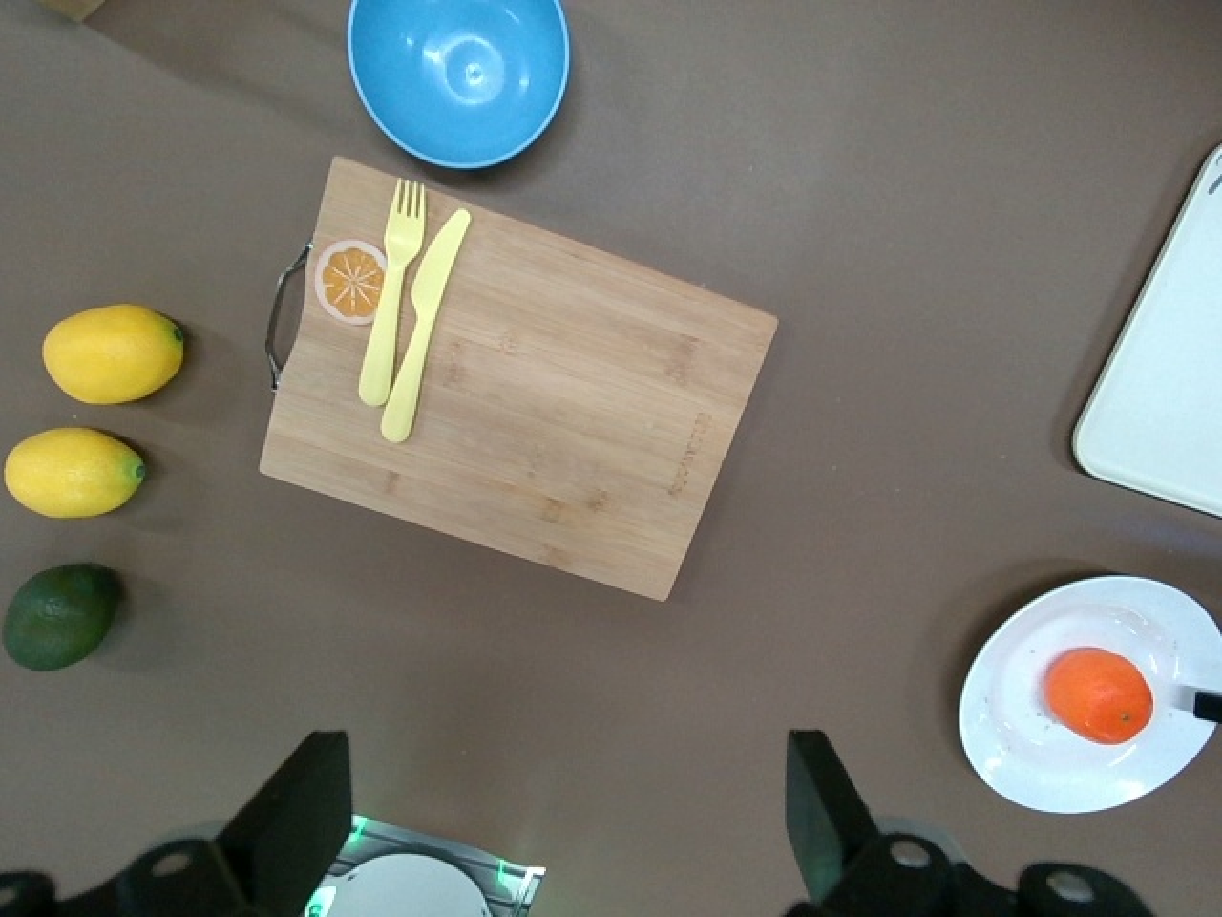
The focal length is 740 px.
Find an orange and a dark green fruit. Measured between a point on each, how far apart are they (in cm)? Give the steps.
Orange: pixel (1096, 692), depth ≈ 58.7 cm
Dark green fruit: pixel (62, 612), depth ≈ 53.6 cm
Offset in the image plane ≈ 79.4 cm
Depth offset = 58.7 − 53.6 = 5.1 cm
Straight-line distance = √(offset in the image plane² + depth offset²) = √(79.4² + 5.1²) = 79.6 cm
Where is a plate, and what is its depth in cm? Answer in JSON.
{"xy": [1037, 763], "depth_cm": 65.0}
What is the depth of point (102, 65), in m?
0.487
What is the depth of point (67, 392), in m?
0.500
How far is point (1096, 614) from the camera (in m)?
0.611
